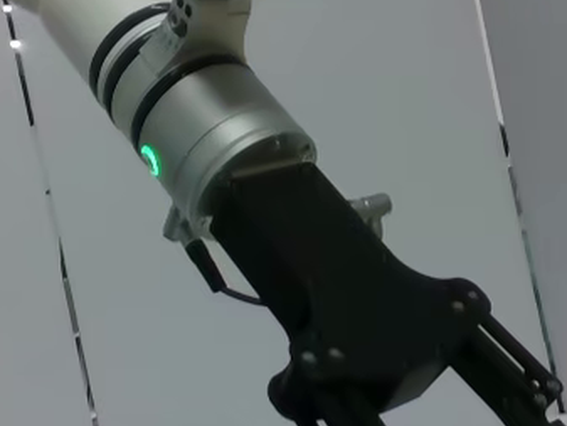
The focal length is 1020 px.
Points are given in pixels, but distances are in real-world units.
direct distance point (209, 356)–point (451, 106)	31.2 cm
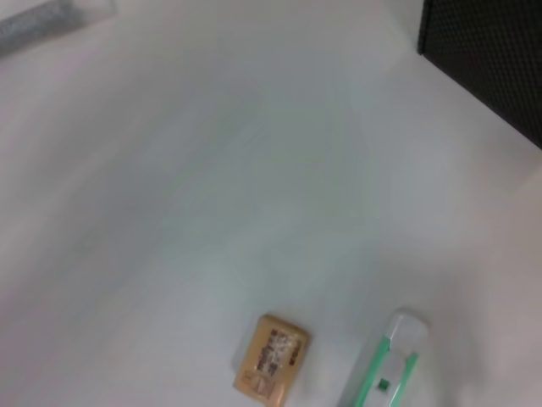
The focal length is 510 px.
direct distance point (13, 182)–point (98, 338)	8.9 cm
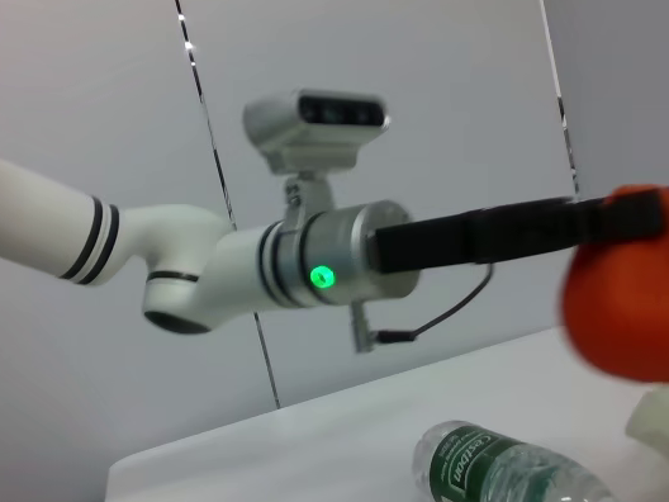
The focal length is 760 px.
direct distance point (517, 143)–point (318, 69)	25.3 cm
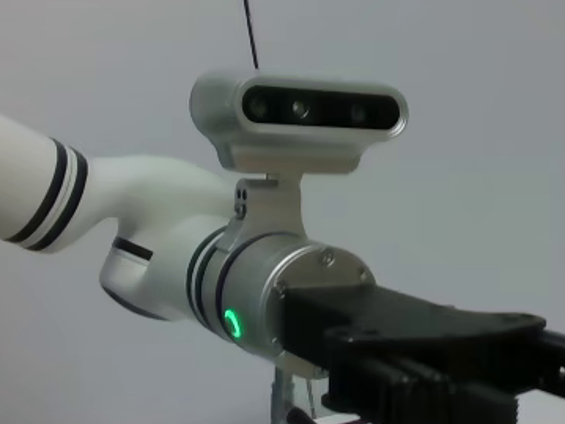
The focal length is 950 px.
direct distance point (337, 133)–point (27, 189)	16.4 cm
